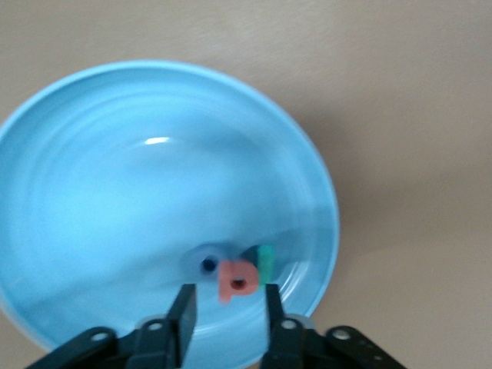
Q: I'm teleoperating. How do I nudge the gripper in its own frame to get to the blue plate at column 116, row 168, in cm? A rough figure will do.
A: left: 7 cm, up: 7 cm and forward: 1 cm
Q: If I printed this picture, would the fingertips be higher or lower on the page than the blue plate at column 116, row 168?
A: lower
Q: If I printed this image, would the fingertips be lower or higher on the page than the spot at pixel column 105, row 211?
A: lower
